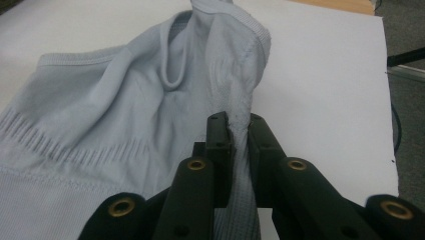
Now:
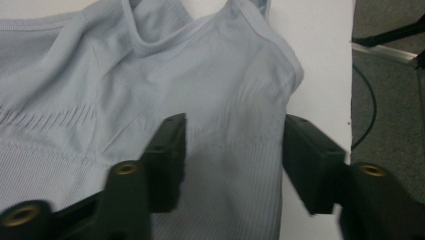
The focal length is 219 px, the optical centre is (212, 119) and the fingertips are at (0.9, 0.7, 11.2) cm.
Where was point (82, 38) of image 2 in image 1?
[128, 72]
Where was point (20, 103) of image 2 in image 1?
[75, 139]
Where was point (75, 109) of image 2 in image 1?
[126, 144]
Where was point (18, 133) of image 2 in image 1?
[76, 170]
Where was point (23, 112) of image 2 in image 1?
[76, 148]
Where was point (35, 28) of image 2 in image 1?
[85, 62]
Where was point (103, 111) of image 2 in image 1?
[154, 146]
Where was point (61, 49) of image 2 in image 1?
[110, 83]
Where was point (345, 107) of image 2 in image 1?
[386, 143]
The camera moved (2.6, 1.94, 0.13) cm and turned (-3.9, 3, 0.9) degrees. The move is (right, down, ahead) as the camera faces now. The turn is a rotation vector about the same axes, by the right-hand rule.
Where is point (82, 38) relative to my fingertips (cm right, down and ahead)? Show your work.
Match in image 1: (128, 72)
Lens distortion: small
With the camera's turn undone = (128, 72) rotated by (3.9, -3, -0.9) degrees = (112, 56)
Shift in x = 112 − 82 = 30 px
Pixels from centre = 112 − 212 = -100 px
Depth = (focal length × move right − pixels from centre × move ahead) / shift = (219 × 2.6 − (-100) × 0.13) / 30 = (569.4 − (-13)) / 30 = 582.4 / 30 = 19.4 cm
Right of the camera ≈ -11.6 cm
Down from the camera ≈ -7.3 cm
From the fingertips = (right, down, depth) − fingertips = (-11.6, -7.3, 19.4) − (0.9, 0.7, 11.2) = (-12.5, -8.0, 8.2) cm
Between the fingers? no
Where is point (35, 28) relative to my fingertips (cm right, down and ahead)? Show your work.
Match in image 1: (85, 62)
Lens distortion: small
With the camera's turn undone = (85, 62) rotated by (3.9, -3, -0.9) degrees = (65, 46)
Shift in x = 65 − 35 = 30 px
Pixels from centre = 65 − 212 = -147 px
Depth = (focal length × move right − pixels from centre × move ahead) / shift = (219 × 2.6 − (-147) × 0.13) / 30 = (569.4 − (-19.11)) / 30 = 588.51 / 30 = 19.6 cm
Right of the camera ≈ -16.0 cm
Down from the camera ≈ -8.3 cm
From the fingertips = (right, down, depth) − fingertips = (-16.0, -8.3, 19.6) − (0.9, 0.7, 11.2) = (-16.9, -9.0, 8.4) cm
Between the fingers? no
